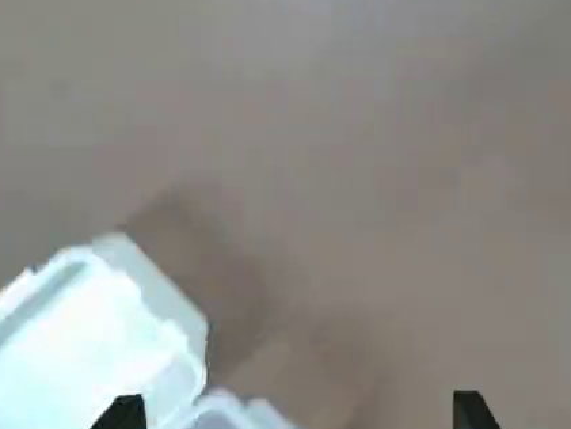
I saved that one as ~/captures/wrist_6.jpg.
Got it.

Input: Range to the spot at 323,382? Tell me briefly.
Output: Somewhere near 528 millimeters.
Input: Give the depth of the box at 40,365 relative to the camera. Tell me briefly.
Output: Depth: 511 millimeters.
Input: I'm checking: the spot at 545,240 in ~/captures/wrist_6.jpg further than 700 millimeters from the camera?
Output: No
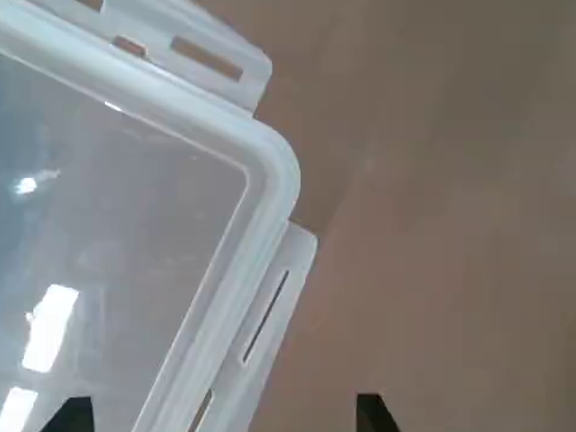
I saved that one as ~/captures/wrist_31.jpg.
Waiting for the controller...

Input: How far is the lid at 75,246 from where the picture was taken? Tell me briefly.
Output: About 264 millimeters.
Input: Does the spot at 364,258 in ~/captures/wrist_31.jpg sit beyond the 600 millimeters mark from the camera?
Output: No
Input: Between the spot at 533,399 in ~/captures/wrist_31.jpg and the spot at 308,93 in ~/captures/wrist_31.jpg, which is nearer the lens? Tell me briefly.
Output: The spot at 308,93 in ~/captures/wrist_31.jpg.
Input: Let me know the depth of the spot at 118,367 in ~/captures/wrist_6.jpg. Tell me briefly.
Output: Maybe 514 millimeters.
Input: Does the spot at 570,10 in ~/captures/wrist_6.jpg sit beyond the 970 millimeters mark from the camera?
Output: No
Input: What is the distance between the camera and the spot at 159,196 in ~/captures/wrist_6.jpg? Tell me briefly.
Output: Depth: 491 millimeters.
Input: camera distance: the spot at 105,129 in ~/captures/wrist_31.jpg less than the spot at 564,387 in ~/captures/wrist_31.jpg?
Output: Yes
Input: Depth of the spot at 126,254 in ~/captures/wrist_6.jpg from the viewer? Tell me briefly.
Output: I'd say 444 millimeters.
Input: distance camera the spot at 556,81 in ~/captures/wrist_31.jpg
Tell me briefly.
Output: 310 millimeters, roughly.
